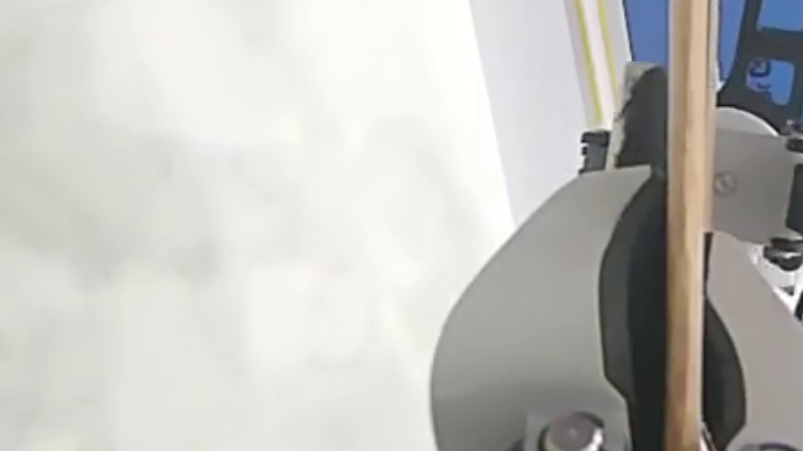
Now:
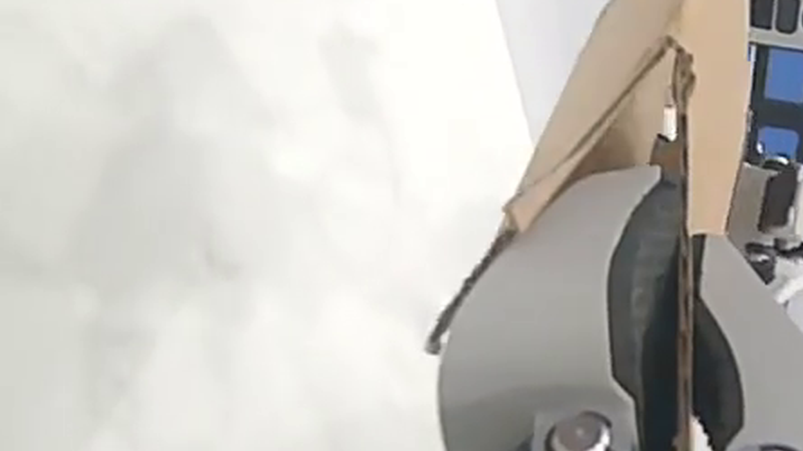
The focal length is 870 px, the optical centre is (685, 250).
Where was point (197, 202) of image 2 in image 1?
[161, 125]
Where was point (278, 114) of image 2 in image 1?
[242, 36]
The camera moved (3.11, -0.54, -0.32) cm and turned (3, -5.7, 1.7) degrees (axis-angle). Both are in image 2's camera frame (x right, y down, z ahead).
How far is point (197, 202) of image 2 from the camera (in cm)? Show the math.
In image 1: (161, 125)
Lens distortion: too large to triangulate
Depth by eye ≈ 35.1 cm
